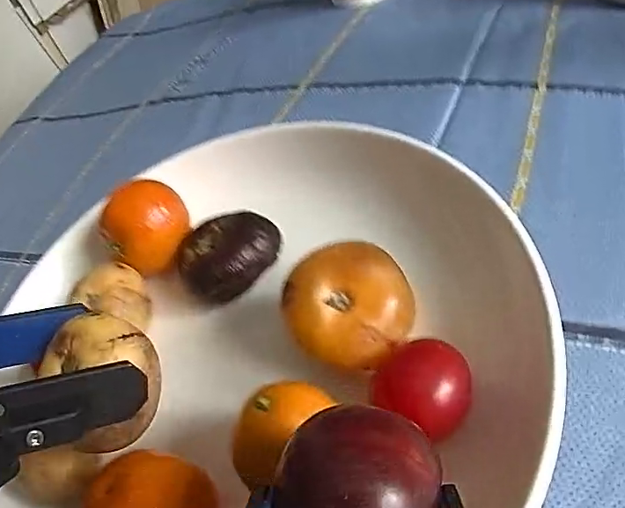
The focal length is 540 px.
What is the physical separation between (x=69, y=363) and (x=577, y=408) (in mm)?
171

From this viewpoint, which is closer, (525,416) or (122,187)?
(525,416)

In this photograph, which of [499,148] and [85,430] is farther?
[499,148]

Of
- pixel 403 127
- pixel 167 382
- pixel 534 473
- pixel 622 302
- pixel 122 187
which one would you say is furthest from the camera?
pixel 403 127

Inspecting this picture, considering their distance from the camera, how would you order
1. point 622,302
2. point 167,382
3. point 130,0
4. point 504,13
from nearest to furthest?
point 622,302, point 167,382, point 504,13, point 130,0

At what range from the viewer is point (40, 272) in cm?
26.3

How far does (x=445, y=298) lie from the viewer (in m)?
0.195

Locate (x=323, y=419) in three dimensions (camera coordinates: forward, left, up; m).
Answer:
(0.112, -0.002, -0.035)

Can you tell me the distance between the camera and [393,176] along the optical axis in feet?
0.741

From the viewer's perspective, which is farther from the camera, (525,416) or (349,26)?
(349,26)

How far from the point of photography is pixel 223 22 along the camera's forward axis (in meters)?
0.522

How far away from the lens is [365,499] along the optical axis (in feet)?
0.316

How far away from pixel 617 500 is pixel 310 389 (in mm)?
104

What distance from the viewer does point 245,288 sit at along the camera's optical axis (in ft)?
0.749

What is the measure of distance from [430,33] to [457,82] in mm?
79

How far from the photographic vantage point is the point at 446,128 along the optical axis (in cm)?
28.6

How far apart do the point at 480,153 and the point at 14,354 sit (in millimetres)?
227

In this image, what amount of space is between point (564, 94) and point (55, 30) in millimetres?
1536

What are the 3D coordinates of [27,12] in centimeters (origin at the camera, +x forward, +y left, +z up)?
(128.6, 80.4, 72.3)

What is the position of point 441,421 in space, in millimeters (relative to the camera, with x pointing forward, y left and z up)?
(149, -38, -48)

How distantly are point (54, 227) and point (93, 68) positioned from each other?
293mm

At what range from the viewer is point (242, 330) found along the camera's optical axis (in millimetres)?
224

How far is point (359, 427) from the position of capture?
10.8 centimetres
